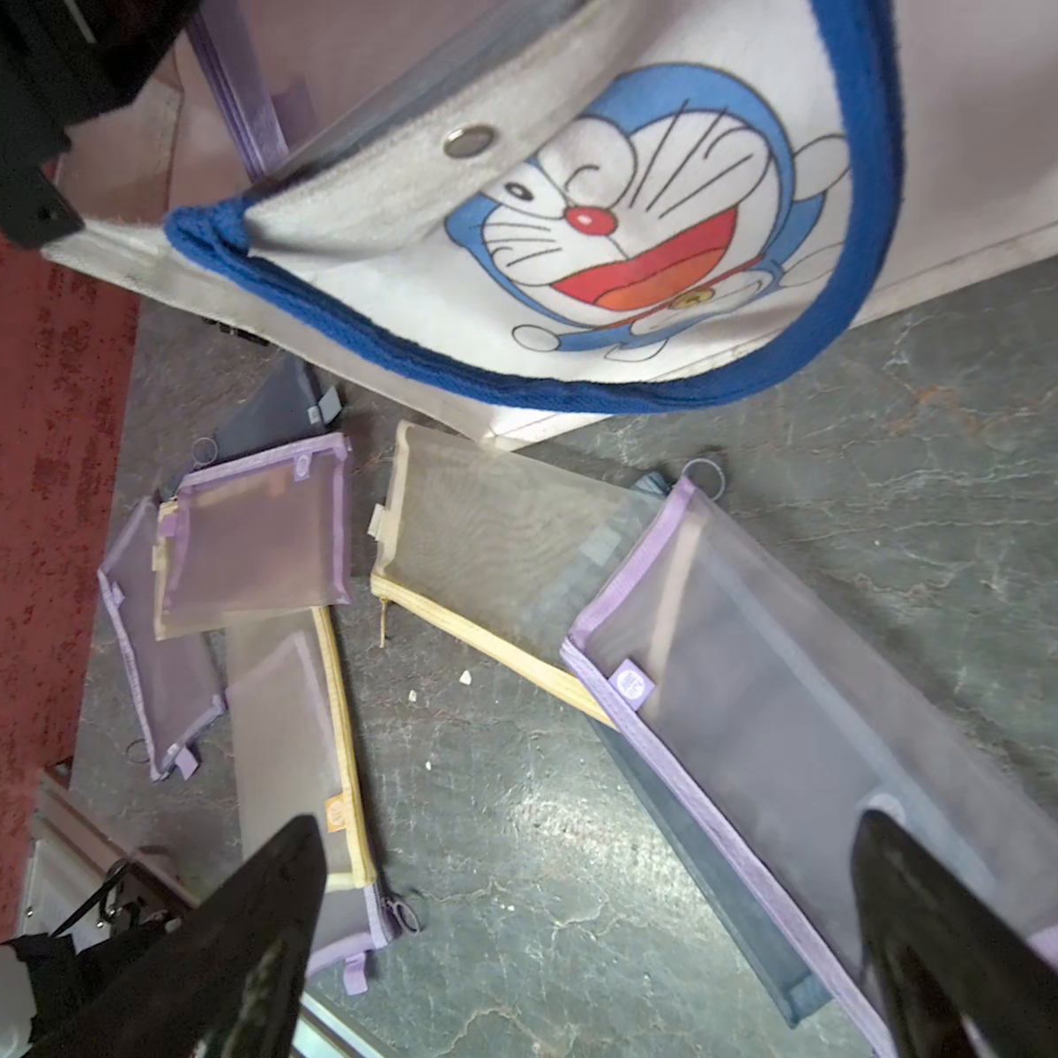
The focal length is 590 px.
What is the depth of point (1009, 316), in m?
0.257
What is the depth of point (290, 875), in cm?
8.6
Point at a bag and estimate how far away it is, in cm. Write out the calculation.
Position in the image: (789, 736)
Edges: (742, 875), (918, 691)
Apparent size = sqrt((918 - 742)^2 + (875 - 691)^2) = 255 px
Physical size ≈ 11.9 cm
Depth = focal length * physical size / apparent size = 590 * 11.9 / 255 = 27.5 cm
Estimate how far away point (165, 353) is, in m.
0.611
